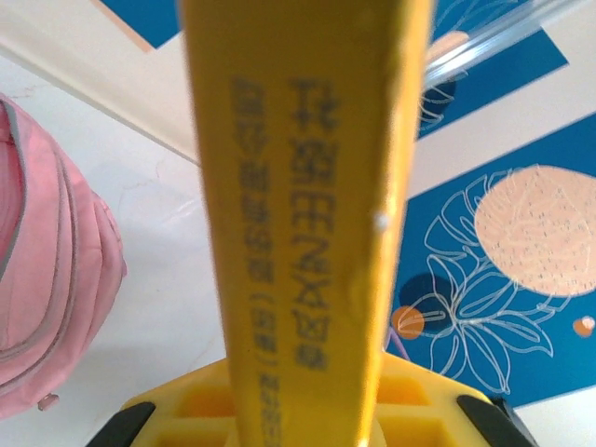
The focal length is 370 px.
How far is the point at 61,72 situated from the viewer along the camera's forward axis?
528mm

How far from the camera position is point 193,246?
0.645 meters

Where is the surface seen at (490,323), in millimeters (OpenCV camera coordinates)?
(343, 180, 649)

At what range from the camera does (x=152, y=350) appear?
1.502 feet

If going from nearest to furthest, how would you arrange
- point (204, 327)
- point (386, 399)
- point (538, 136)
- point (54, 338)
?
point (386, 399), point (54, 338), point (204, 327), point (538, 136)

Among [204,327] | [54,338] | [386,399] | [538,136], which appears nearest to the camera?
[386,399]

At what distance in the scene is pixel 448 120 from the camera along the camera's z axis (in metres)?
0.772

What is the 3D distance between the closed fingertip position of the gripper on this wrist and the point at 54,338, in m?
0.278

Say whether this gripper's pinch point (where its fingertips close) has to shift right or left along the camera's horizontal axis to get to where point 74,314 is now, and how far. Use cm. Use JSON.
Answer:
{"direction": "left", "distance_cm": 19.1}

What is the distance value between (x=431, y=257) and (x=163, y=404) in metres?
0.720

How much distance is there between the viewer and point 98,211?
0.373 metres

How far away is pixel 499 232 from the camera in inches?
26.70

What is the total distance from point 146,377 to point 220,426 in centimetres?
43.4

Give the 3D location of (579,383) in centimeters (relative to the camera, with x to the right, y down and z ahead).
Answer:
(44.6, 25.4, 57.5)

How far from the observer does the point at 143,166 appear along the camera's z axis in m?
0.616

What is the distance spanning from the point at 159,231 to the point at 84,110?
0.695 ft

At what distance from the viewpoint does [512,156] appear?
699mm

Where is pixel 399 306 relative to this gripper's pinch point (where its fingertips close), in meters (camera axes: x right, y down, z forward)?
(0.198, 0.132, 0.633)

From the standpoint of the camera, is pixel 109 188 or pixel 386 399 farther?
pixel 109 188

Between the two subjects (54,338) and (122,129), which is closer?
(54,338)

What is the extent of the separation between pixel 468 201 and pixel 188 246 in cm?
53.7

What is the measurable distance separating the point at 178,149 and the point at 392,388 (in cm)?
75.2

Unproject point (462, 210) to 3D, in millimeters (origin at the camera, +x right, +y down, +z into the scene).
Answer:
(322, -24, 718)

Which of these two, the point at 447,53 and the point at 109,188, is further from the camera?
the point at 447,53

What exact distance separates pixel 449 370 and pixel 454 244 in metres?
0.233

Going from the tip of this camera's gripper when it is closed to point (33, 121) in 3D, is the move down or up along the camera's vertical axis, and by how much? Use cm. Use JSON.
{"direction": "up", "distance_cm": 12.6}

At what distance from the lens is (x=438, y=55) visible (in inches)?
30.09
